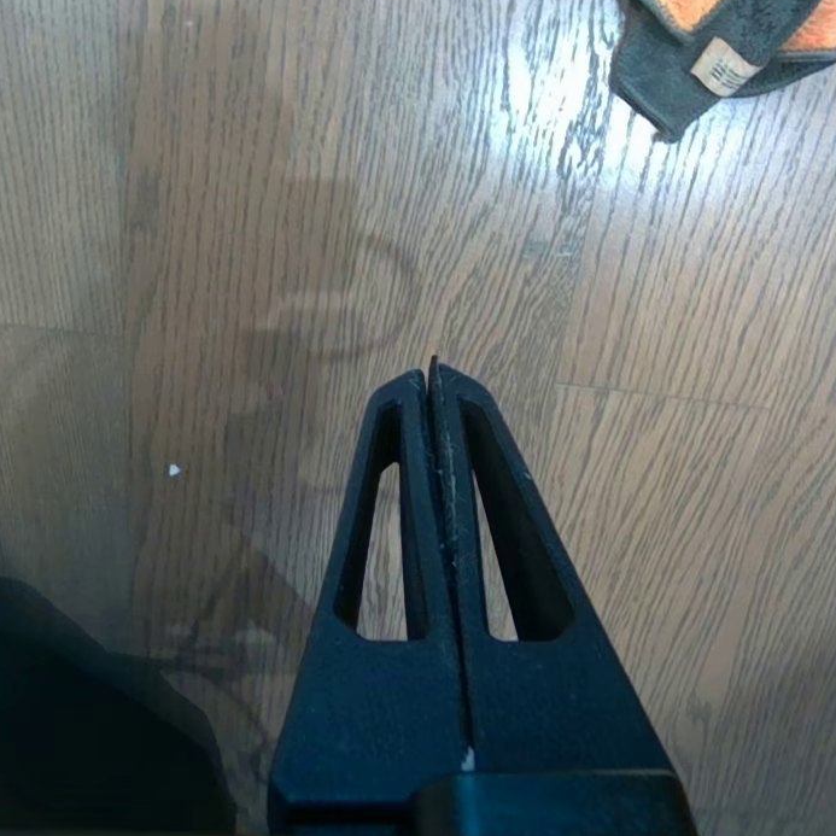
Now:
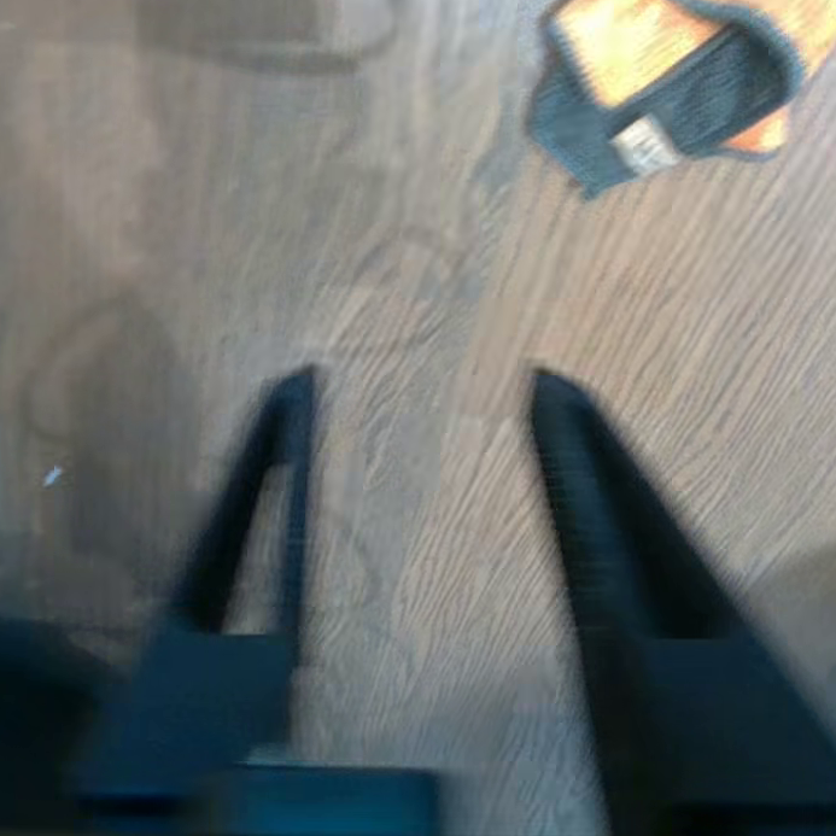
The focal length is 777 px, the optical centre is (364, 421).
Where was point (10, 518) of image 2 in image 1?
[126, 522]
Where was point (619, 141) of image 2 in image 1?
[696, 70]
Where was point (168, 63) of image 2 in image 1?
[310, 52]
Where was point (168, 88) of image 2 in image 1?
[308, 74]
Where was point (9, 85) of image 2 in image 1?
[181, 77]
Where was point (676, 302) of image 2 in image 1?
[769, 257]
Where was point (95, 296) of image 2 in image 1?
[232, 271]
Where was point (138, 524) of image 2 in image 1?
[248, 529]
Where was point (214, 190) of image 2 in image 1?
[341, 164]
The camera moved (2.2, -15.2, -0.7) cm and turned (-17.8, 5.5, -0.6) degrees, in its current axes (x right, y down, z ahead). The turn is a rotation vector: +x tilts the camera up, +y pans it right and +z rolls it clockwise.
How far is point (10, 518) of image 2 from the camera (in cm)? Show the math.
In image 1: (126, 522)
Lens distortion: small
Corrected for the turn = (126, 522) rotated by (17.8, -5.5, 0.6) degrees = (39, 275)
Parallax in y = 275 − 518 = -243 px
Pixels from centre = 275 − 421 = -146 px
Depth = (focal length × move down − pixels from centre × move ahead) ÷ parallax = (777 × (-15.2) − (-146) × (-0.7)) ÷ (-243) = (-11810.4 − 102.2) ÷ (-243) = -11912.6 ÷ (-243) = 49.0 cm
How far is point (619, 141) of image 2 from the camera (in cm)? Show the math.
In image 1: (696, 70)
Lens distortion: small
Corrected for the turn = (696, 70) rotated by (17.8, -5.5, 0.6) degrees = (678, -253)
Parallax in y = -253 − 141 = -394 px
Pixels from centre = -253 − 421 = -674 px
Depth = (focal length × move down − pixels from centre × move ahead) ÷ parallax = (777 × (-15.2) − (-674) × (-0.7)) ÷ (-394) = (-11810.4 − 471.8) ÷ (-394) = -12282.2 ÷ (-394) = 31.2 cm
